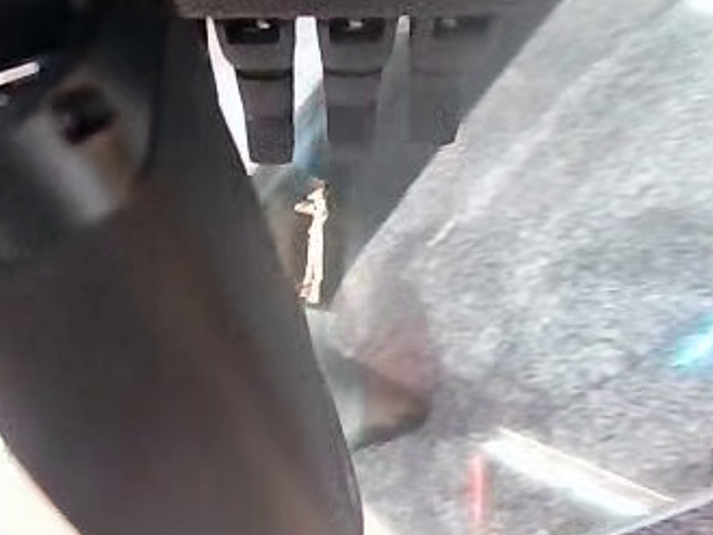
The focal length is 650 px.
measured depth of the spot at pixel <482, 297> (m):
0.76
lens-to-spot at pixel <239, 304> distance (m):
0.09
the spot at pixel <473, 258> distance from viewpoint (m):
0.77
